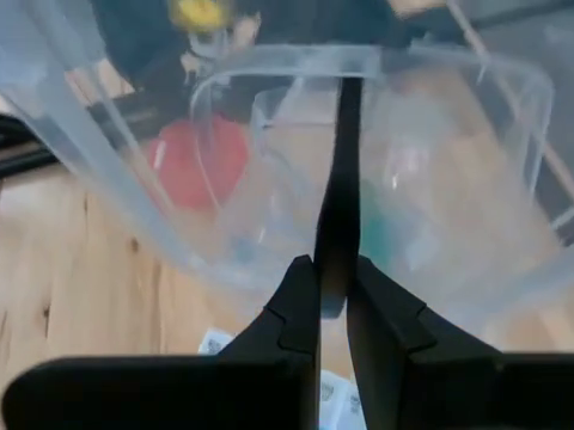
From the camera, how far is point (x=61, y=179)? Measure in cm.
~52.0 cm

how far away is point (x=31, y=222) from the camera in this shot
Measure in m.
~0.496 m

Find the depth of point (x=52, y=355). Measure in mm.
~409 mm

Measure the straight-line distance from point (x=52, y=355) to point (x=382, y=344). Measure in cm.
~44.7 cm

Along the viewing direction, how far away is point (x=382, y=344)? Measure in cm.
~7.1 cm

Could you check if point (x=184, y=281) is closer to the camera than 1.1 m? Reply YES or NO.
YES

